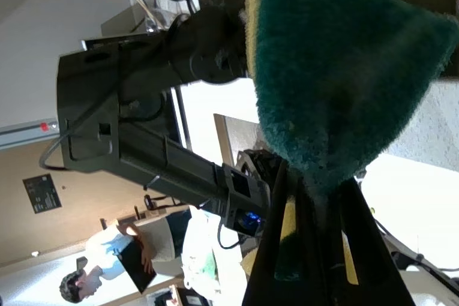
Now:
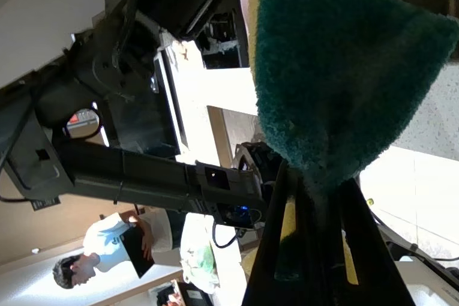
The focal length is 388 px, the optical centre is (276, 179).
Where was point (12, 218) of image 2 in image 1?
[12, 220]
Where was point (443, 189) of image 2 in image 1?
[444, 200]
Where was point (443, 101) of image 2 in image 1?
[453, 117]
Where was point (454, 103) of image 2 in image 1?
out of view
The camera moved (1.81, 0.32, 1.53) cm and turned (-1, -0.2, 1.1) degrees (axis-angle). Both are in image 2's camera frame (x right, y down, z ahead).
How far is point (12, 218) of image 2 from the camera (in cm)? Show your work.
Match in image 1: (12, 220)
Lens distortion: small
With the camera's turn undone = (12, 220) rotated by (1, 0.2, -1.1) degrees = (15, 218)
Disparity in x = 15 - 12 = 3 px, too small to triangulate
Estimated depth ≈ 297.3 cm
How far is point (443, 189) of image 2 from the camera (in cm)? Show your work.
Match in image 1: (444, 200)
Lens distortion: small
With the camera's turn undone = (444, 200) rotated by (1, 0.2, -1.1) degrees = (446, 190)
Disparity in x = 446 - 443 = 3 px, too small to triangulate
Estimated depth ≈ 147.7 cm
